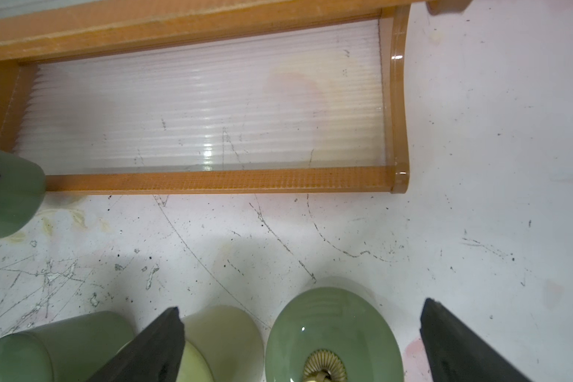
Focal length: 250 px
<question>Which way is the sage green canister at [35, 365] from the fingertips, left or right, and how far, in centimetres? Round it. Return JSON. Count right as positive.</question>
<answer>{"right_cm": -18}</answer>
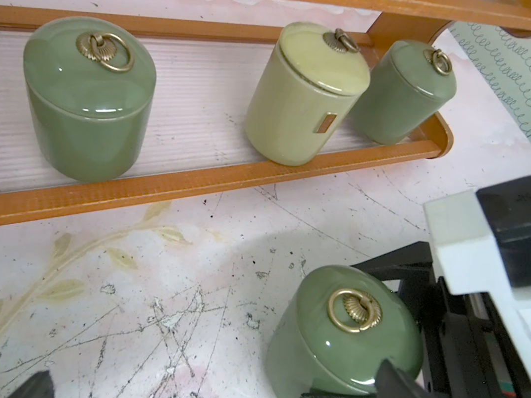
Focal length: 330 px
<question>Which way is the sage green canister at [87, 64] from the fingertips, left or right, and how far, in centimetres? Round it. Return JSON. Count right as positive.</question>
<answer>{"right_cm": -7}</answer>
